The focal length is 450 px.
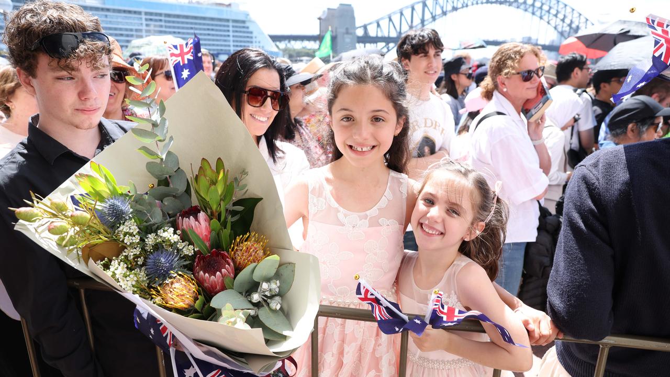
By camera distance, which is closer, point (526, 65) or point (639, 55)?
point (526, 65)

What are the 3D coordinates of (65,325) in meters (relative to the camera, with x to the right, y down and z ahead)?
(-0.88, 0.45, 1.48)

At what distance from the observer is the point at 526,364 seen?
57.1 inches

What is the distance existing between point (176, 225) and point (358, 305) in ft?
2.93

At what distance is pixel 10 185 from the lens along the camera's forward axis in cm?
149

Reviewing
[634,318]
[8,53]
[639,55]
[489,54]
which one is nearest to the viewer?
[634,318]

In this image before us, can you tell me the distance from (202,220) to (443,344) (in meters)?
0.85

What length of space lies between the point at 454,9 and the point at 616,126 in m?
50.1

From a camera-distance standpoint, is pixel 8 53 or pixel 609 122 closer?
pixel 8 53

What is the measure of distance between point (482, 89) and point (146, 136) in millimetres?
2859

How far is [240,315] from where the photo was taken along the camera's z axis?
3.15 feet

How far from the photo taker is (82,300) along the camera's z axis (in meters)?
1.56

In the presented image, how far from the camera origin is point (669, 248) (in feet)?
4.21

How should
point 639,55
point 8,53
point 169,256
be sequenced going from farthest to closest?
point 639,55
point 8,53
point 169,256

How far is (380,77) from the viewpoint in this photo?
5.94 feet

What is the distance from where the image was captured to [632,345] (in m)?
1.34

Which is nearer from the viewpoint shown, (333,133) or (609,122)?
(333,133)

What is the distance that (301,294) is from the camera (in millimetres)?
1116

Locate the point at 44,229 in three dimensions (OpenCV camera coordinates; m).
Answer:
(-0.69, 0.10, 1.07)

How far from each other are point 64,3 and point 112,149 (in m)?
0.88

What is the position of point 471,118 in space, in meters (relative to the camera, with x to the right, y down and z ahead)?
(1.21, -0.62, 4.01)

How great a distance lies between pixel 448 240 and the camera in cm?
164

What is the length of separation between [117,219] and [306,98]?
196cm
